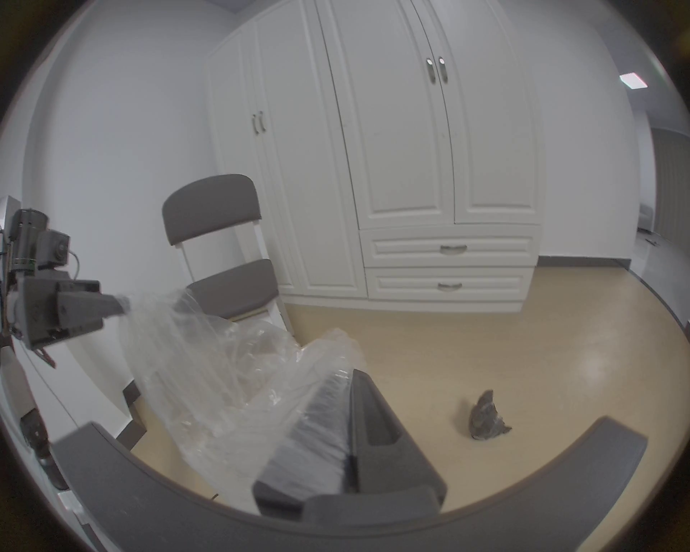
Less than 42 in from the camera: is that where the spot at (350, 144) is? yep
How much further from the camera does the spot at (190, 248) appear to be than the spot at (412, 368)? Roughly 12.8 in farther from the camera.
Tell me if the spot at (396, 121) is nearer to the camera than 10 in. nope
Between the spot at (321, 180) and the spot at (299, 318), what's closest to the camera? The spot at (321, 180) is nearer the lens.
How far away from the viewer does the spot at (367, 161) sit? About 26.1 in from the camera.
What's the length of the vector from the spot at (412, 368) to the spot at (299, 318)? I get 26.3 in.
